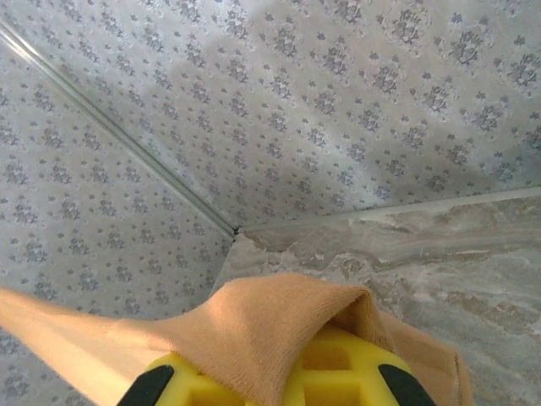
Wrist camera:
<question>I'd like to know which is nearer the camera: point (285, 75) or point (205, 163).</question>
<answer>Point (285, 75).</answer>
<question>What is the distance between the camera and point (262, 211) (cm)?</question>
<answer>97.9 cm.</answer>
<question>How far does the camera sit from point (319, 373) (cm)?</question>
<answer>6.1 cm.</answer>
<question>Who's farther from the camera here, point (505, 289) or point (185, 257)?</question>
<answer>Point (185, 257).</answer>
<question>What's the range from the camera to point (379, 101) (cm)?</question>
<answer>56.4 cm.</answer>
